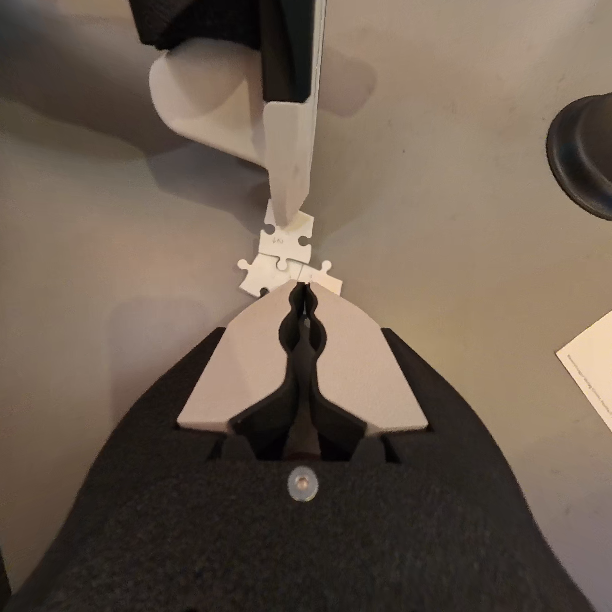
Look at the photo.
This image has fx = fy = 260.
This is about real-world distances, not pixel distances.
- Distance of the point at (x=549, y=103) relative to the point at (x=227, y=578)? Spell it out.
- two hundred eighty-six millimetres
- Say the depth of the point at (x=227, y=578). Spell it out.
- thirty-eight millimetres
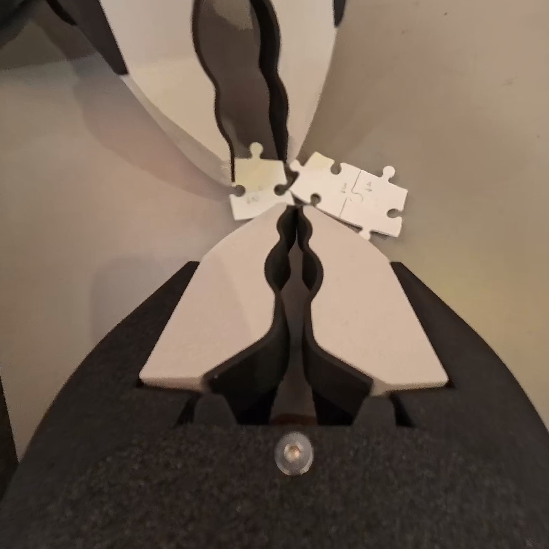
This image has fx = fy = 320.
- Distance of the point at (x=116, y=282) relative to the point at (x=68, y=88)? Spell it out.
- one hundred fourteen millimetres
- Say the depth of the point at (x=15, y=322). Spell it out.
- one hundred sixty-three millimetres
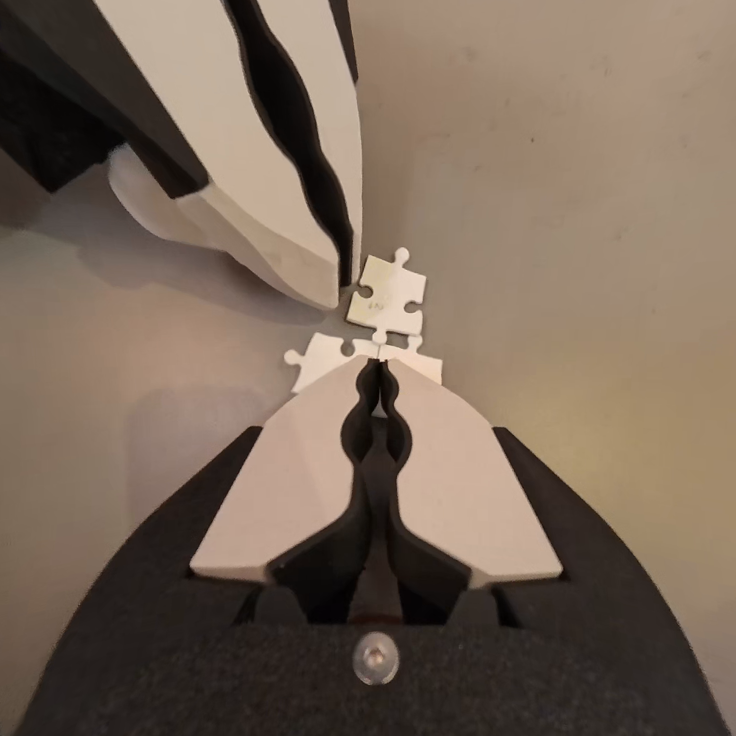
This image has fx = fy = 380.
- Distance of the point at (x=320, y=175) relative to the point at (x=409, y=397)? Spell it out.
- sixty-nine millimetres
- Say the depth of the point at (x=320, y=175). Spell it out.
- one hundred sixteen millimetres
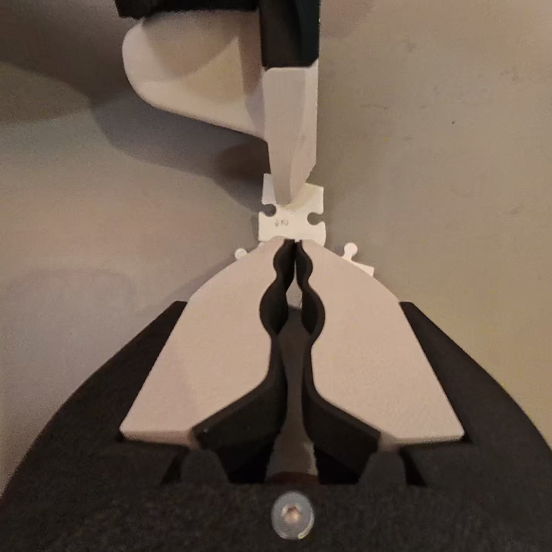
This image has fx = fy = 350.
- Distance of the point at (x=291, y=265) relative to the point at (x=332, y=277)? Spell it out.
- twenty-three millimetres
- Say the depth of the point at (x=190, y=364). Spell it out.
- seventy-eight millimetres
